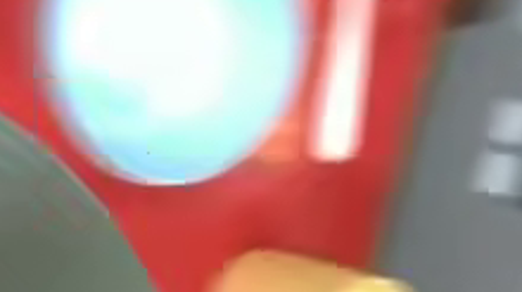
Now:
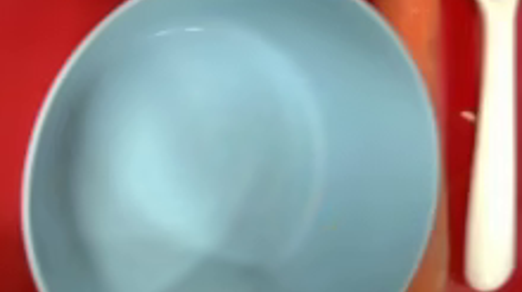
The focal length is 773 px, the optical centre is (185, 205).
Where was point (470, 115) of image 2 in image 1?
[332, 42]
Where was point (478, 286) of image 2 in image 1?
[324, 162]
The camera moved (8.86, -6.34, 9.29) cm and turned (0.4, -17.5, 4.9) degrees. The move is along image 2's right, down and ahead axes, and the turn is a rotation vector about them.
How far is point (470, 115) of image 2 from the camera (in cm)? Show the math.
Same point in image 1: (332, 42)
Lens distortion: small
With the camera's turn undone = (332, 42) rotated by (-0.4, 17.5, -4.9) degrees = (583, 6)
Parallax in x = 583 - 470 = 113 px
Pixels from centre = 583 - 185 = 398 px
Depth = (focal length · move right - pixels from centre · move ahead) / parallax = (773 · 8.86 - 398 · 9.29) / 113 = (6848.78 - 3697.42) / 113 = 3151.36 / 113 = 27.9 cm
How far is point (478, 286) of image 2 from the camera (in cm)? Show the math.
Same point in image 1: (324, 162)
Lens distortion: small
With the camera's turn undone = (324, 162) rotated by (-0.4, 17.5, -4.9) degrees = (586, 139)
Parallax in y = 139 - 286 = -147 px
Pixels from centre = 139 - 205 = -66 px
Depth = (focal length · move down - pixels from centre · move ahead) / parallax = (773 · (-6.34) - (-66) · 9.29) / (-147) = (-4900.82 - (-613.14)) / (-147) = -4287.68 / (-147) = 29.2 cm
